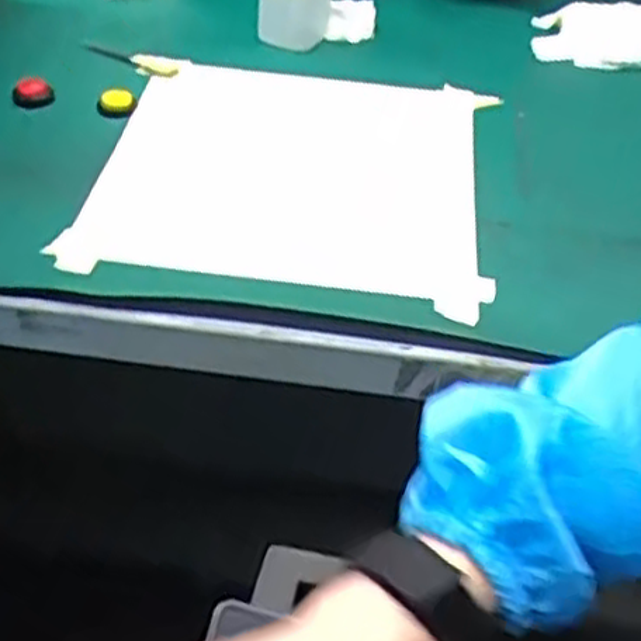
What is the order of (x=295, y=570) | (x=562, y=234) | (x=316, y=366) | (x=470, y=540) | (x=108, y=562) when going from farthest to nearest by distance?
(x=108, y=562)
(x=562, y=234)
(x=316, y=366)
(x=295, y=570)
(x=470, y=540)

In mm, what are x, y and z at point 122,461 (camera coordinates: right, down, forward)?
(-285, 204, 1316)

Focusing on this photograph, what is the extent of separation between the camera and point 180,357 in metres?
0.568

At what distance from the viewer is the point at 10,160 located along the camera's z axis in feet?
2.272

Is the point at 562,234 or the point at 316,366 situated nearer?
the point at 316,366

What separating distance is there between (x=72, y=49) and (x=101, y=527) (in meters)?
0.697

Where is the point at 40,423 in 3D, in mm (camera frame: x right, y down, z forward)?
(-391, 144, 1268)

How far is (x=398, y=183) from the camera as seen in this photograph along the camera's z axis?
92.3 centimetres

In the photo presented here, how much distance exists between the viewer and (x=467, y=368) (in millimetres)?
542

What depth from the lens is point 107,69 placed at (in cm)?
80.9

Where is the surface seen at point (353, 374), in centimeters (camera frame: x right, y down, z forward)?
(2.0, 3.3, 55.8)

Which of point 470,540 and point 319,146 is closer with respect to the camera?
point 470,540

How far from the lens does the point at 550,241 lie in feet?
2.120

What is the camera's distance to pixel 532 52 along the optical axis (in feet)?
3.222

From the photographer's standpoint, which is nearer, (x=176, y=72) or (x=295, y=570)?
(x=295, y=570)

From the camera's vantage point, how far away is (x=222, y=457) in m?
1.313

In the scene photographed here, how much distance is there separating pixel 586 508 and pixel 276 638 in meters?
0.121

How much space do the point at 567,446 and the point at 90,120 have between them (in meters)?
0.549

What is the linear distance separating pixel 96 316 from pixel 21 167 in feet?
0.628

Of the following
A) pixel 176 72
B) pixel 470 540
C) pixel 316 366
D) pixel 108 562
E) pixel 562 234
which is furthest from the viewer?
pixel 108 562

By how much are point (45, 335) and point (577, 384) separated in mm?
336

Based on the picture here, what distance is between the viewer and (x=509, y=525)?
324 mm

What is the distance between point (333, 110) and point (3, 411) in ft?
2.171
